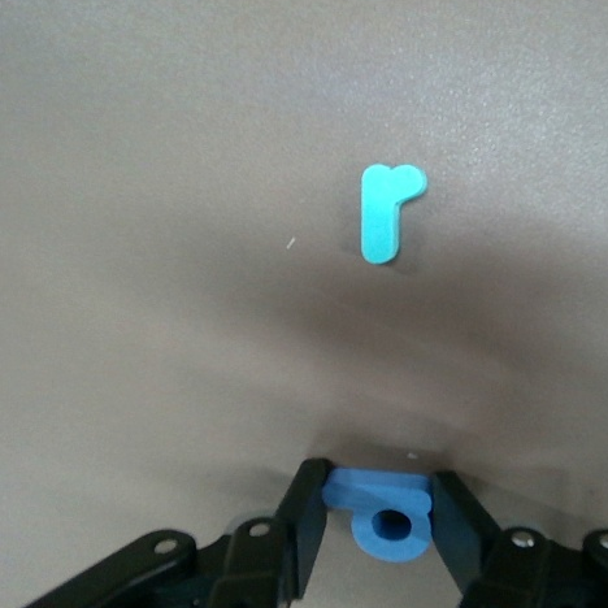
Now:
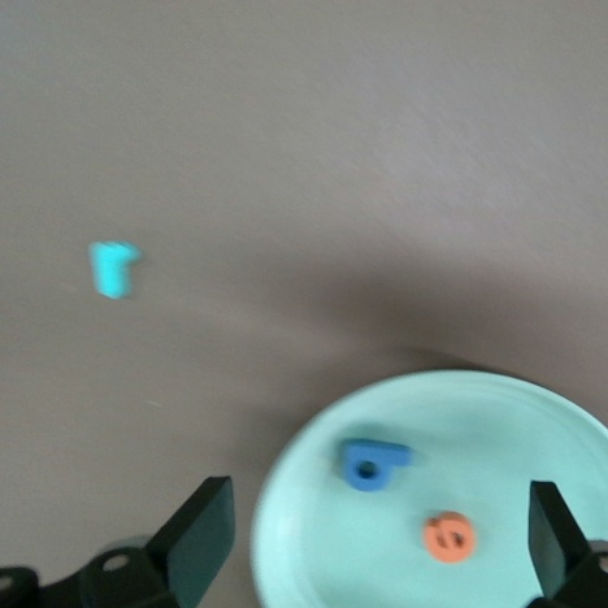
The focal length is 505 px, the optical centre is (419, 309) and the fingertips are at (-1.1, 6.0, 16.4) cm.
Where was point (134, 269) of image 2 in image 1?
[406, 214]
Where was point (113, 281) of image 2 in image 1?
[382, 232]
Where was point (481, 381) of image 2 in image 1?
out of view
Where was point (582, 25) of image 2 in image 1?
out of view
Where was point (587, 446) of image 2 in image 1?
out of view
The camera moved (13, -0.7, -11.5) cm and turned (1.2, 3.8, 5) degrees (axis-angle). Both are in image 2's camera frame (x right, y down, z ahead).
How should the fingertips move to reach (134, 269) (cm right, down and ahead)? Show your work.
In image 1: (406, 214)
Lens distortion: small
Without the rotation = (406, 214) rotated by (-1.2, -3.8, -5) degrees = (365, 227)
Shift in x = 365 - 134 = 231 px
Pixels from centre = 365 - 419 = -54 px
Depth = (focal length * move right - pixels from centre * move ahead) / shift = (505 * 13 - (-54) * (-11.5)) / 231 = (6565 - 621) / 231 = 5944 / 231 = 25.7 cm
Right of the camera = (x - centre x) * depth / focal length = (134 - 419) * 25.7 / 505 = -14.5 cm
Down from the camera = (y - centre y) * depth / focal length = (269 - 309) * 25.7 / 505 = -2.0 cm
From the fingertips = (right, down, depth) - fingertips = (-14.5, -2.0, 25.7) - (-1.1, 6.0, 16.4) = (-13.4, -8.0, 9.3) cm
If I closed now, would that point be between the fingertips? no
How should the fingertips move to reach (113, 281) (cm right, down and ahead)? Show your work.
In image 1: (382, 232)
Lens distortion: small
Without the rotation = (382, 232) rotated by (-1.2, -3.8, -5) degrees = (342, 247)
Shift in x = 342 - 113 = 229 px
Pixels from centre = 342 - 419 = -77 px
Depth = (focal length * move right - pixels from centre * move ahead) / shift = (505 * 13 - (-77) * (-11.5)) / 229 = (6565 - 885.5) / 229 = 5679.5 / 229 = 24.8 cm
Right of the camera ≈ -15.2 cm
Down from the camera ≈ -1.4 cm
From the fingertips = (right, down, depth) - fingertips = (-15.2, -1.4, 24.8) - (-1.1, 6.0, 16.4) = (-14.1, -7.4, 8.4) cm
If I closed now, would that point be between the fingertips? no
